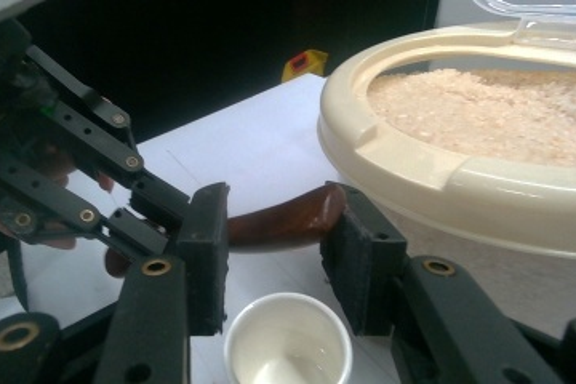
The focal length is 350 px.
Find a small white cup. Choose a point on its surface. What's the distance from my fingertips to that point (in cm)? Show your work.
Where the fingertips would meet: pixel (271, 211), depth ≈ 11.2 cm
Small white cup: pixel (288, 343), depth ≈ 21.8 cm
Forward = object depth - fingertip depth = 21.8 - 11.2 = 10.6 cm
Right of the fingertips ≈ 1.9 cm
Down from the fingertips ≈ 8.9 cm
Total distance = √(forward² + right² + down²) = √(10.6² + 1.9² + 8.9²) = 14.0 cm
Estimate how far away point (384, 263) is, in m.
0.07
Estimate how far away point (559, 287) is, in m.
0.14
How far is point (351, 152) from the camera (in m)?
0.16
